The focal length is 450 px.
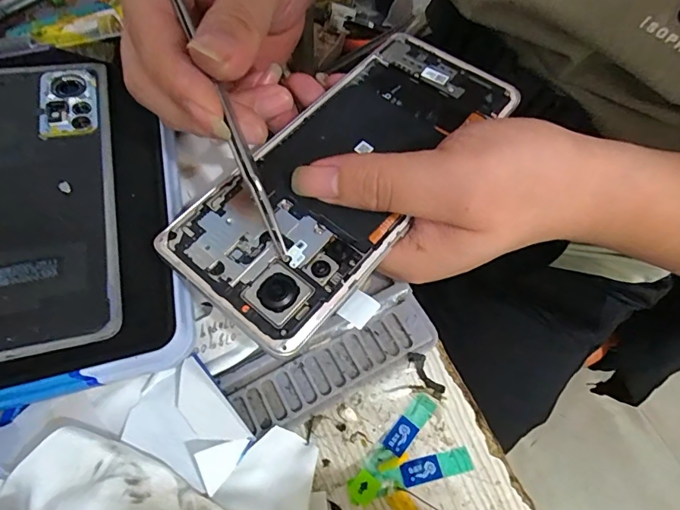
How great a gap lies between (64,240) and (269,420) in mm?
116

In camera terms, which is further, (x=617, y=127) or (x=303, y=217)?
(x=617, y=127)

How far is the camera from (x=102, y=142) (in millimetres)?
218

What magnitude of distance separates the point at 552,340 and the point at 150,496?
36.6cm

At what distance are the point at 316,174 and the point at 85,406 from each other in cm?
12.6

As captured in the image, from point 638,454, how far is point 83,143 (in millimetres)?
1010

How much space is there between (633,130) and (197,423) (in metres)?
0.31

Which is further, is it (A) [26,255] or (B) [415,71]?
(B) [415,71]

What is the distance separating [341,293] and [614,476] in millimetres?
870

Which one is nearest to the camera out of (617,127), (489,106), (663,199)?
(663,199)

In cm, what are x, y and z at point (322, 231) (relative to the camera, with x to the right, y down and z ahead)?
(-0.7, -0.9, 17.6)

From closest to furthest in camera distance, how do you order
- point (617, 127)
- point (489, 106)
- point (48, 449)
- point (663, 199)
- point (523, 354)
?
1. point (48, 449)
2. point (663, 199)
3. point (489, 106)
4. point (617, 127)
5. point (523, 354)

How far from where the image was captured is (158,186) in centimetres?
19.9

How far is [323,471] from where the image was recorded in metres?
0.17

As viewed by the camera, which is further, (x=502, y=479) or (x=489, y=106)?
(x=489, y=106)

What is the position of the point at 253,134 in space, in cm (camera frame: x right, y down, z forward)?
(-3.4, -4.8, 17.7)

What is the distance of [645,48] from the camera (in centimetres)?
22.1

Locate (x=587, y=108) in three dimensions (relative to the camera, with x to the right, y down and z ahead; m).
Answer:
(0.166, -0.099, 0.300)

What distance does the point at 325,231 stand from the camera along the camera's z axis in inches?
6.91

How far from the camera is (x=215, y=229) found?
177mm

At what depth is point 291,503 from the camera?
16.0cm

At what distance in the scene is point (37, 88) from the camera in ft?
0.76

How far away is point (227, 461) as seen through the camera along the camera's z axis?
0.515 ft
